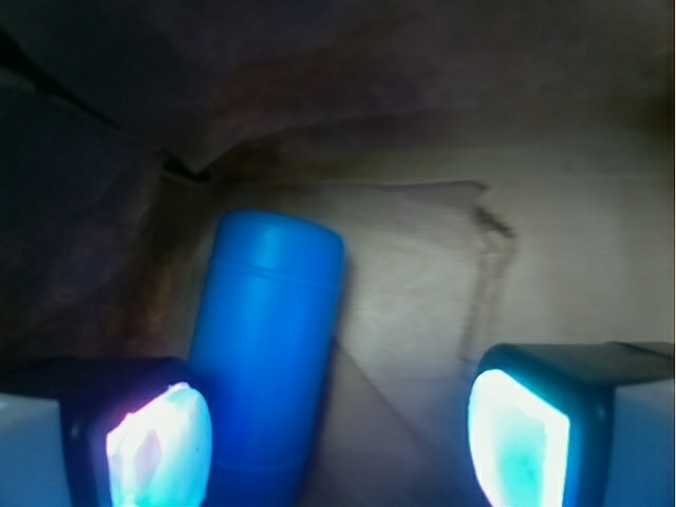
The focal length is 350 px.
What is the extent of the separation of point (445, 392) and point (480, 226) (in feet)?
0.154

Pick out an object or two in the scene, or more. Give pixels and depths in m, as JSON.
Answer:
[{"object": "bottle", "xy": [269, 349], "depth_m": 0.078}]

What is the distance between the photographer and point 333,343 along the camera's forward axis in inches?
4.03

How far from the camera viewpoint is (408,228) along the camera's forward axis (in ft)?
0.338

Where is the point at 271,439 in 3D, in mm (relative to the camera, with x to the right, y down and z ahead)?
(-11, 41, 77)

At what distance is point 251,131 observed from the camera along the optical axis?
0.104 metres

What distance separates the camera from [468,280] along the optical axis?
0.096m

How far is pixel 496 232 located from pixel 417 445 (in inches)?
2.45

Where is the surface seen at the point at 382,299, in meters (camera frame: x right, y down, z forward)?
(0.018, 0.012, 0.101)

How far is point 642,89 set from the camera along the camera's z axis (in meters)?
0.081

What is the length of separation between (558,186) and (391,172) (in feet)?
0.155

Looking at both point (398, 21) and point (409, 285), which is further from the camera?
point (409, 285)

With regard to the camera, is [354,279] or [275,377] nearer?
[275,377]

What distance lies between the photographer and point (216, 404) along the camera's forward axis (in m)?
0.077

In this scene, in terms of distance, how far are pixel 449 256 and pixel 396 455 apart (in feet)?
0.186

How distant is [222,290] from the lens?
82 millimetres

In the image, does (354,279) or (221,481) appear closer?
(221,481)

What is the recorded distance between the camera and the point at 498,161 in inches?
3.92
